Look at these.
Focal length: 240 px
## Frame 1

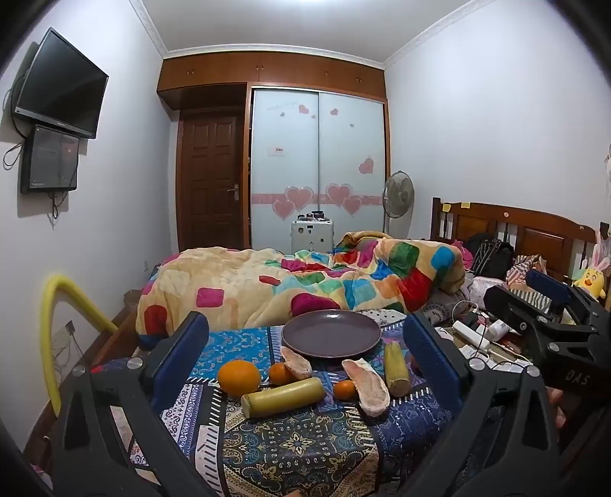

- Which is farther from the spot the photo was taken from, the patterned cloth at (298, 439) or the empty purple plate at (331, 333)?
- The empty purple plate lies farther out.
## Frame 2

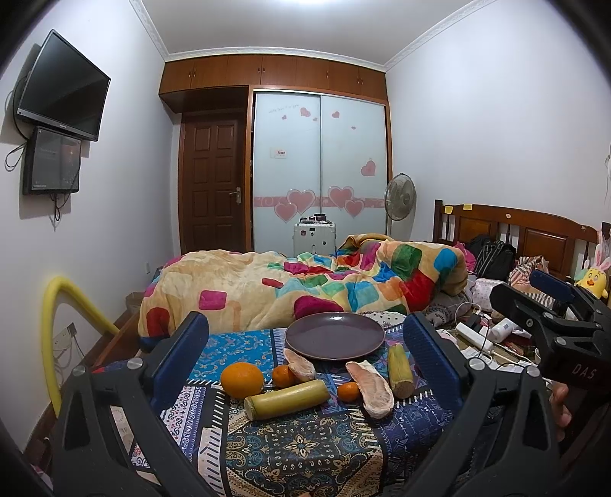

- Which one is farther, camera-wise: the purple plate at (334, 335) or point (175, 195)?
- The farther one is point (175, 195).
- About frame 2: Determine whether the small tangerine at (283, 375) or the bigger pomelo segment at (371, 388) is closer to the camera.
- That's the bigger pomelo segment.
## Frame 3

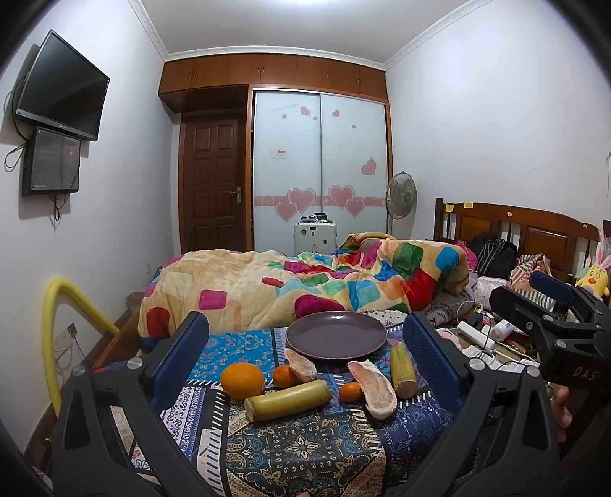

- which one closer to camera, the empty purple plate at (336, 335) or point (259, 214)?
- The empty purple plate at (336, 335) is nearer.
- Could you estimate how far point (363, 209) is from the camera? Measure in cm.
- The camera is 239 centimeters from point (363, 209).
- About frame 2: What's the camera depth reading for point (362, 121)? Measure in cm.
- 223 centimeters.
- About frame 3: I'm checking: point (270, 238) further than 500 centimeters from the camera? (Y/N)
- N
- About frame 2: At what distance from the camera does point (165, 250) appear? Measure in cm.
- Its depth is about 237 centimeters.
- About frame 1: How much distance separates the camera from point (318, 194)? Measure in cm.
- Roughly 230 centimeters from the viewpoint.
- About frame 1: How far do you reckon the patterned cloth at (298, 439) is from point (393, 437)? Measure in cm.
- That's roughly 11 centimeters.
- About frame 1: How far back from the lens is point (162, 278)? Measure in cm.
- 74 centimeters, roughly.
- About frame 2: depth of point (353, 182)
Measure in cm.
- 234 centimeters from the camera.
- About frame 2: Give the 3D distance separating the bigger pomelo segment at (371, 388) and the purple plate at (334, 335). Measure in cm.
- That's roughly 19 centimeters.
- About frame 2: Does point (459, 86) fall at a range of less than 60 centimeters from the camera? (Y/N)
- N
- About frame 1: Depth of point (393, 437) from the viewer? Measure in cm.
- Roughly 20 centimeters from the viewpoint.
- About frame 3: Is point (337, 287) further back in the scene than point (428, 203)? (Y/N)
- N
